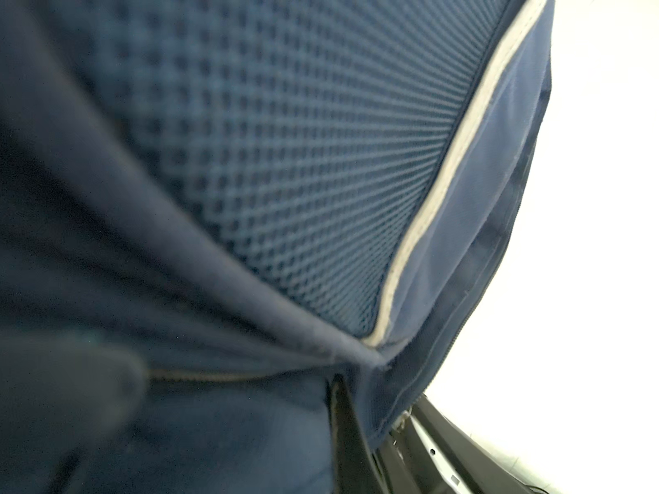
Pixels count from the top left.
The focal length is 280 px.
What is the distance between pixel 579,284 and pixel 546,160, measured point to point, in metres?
0.215 metres.
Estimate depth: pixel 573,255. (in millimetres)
503 millimetres.
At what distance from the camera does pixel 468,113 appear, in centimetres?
8.7 centimetres.
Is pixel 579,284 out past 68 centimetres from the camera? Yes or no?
No.
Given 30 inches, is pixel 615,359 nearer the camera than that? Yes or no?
Yes.
